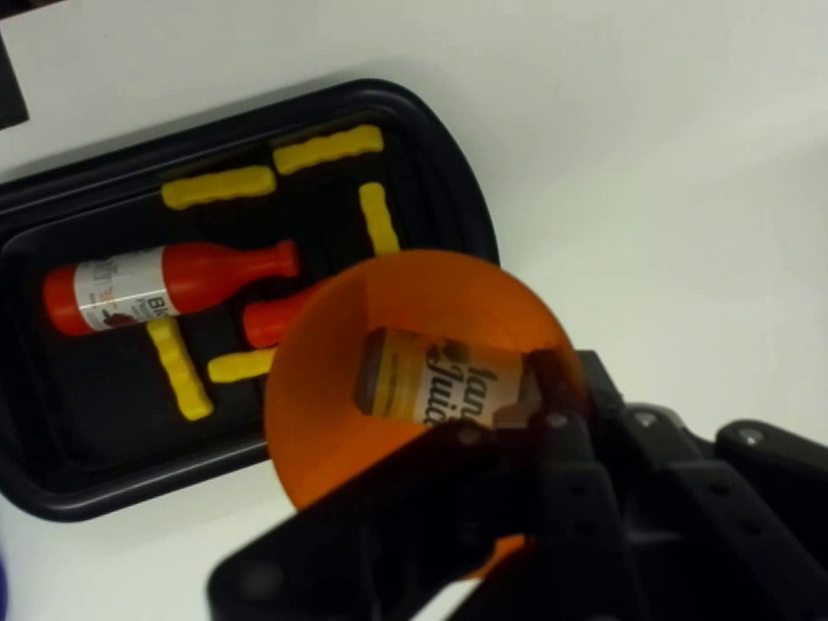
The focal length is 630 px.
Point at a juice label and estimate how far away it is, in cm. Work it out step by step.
Location: (121, 291)
Opposite edges: (77, 299), (163, 282)
Span in the image = sqrt((163 - 77)**2 + (299 - 282)**2) = 88 px
Actual span ~ 3.8 cm
Depth = focal length * actual span / span in the image = 630 * 3.8 / 88 = 27.2 cm
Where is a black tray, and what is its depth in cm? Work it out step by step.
Location: (83, 442)
Opposite edges: (158, 140), (264, 457)
Span in the image = sqrt((264 - 158)**2 + (457 - 140)**2) = 334 px
Actual span ~ 15.3 cm
Depth = focal length * actual span / span in the image = 630 * 15.3 / 334 = 28.9 cm
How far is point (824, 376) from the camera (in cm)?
33.7
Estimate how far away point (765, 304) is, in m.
0.332
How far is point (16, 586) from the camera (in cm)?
31.1
